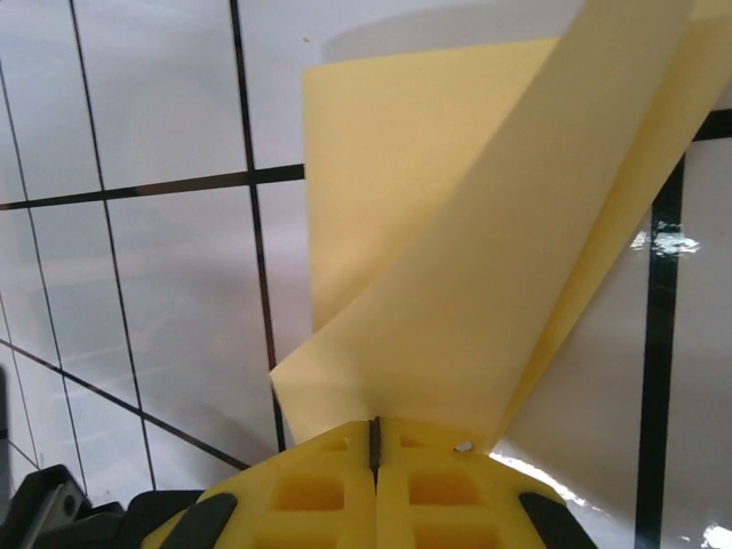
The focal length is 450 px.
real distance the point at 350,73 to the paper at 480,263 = 53mm
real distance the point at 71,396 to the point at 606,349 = 295mm
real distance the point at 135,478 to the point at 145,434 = 38mm
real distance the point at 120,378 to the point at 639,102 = 230mm
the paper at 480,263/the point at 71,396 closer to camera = The paper at 480,263
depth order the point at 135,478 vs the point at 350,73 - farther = The point at 135,478
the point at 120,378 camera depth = 215mm
